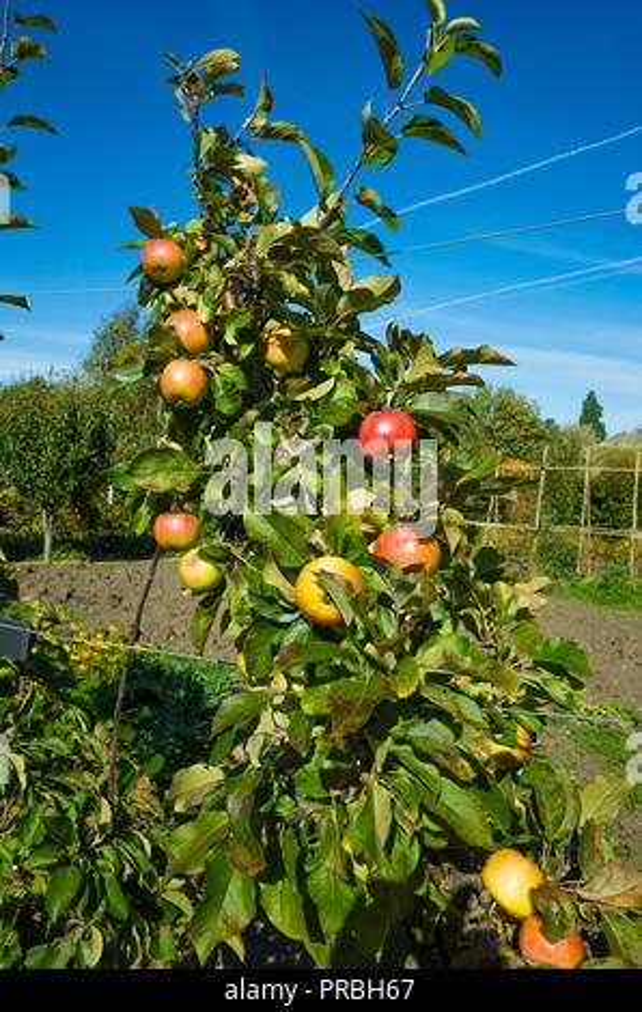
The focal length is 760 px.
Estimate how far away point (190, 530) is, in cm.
101.9
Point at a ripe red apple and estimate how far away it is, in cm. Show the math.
Pixel: (408, 550)
Edges: (378, 539), (440, 558)
Span in the image = sqrt((440 - 378)^2 + (558 - 539)^2) = 65 px
Real span: about 7.2 cm
Distance from the camera = focal length * real span / span in the image = 760 * 7.2 / 65 = 84.2 cm
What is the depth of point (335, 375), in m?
1.00
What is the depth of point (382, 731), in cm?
79.1
